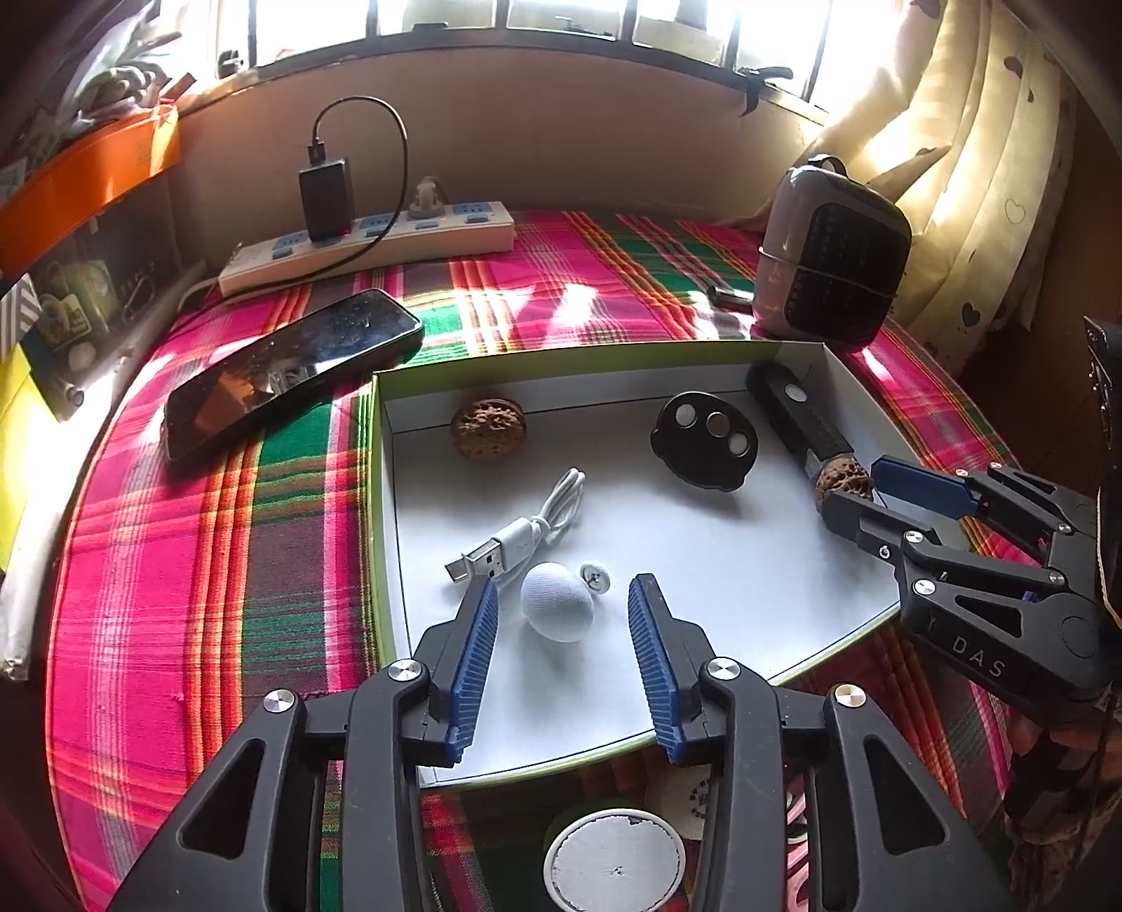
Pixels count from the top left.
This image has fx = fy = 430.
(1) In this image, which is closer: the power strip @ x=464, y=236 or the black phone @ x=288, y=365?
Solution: The black phone.
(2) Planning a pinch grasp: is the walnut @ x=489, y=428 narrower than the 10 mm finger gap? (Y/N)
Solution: N
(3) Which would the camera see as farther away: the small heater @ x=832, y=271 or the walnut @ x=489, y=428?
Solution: The small heater is more distant.
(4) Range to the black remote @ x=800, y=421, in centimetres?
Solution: 18.7 cm from the camera.
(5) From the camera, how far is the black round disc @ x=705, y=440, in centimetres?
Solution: I'd estimate 17.4 cm.
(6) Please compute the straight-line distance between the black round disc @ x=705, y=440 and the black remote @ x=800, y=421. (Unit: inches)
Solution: Roughly 2.3 in in a straight line.
